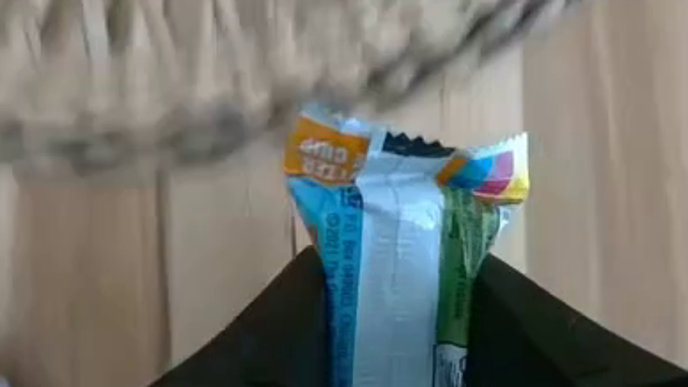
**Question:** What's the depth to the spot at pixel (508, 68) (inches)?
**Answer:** In camera coordinates, the spot at pixel (508, 68) has a depth of 5.4 in.

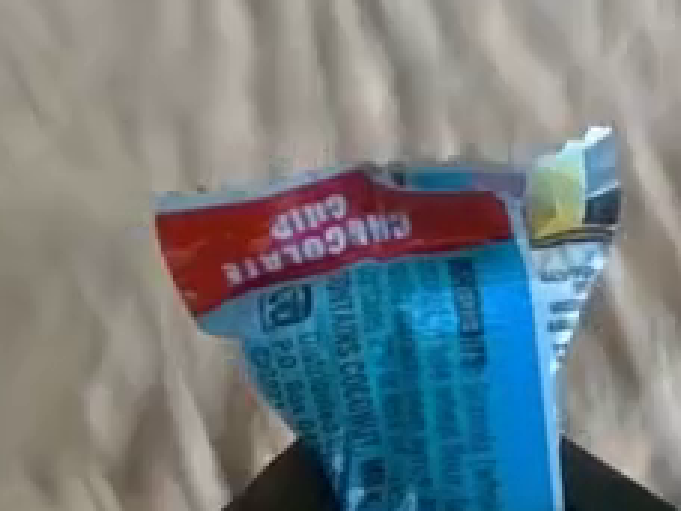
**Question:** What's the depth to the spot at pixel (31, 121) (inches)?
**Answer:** In camera coordinates, the spot at pixel (31, 121) has a depth of 6.9 in.

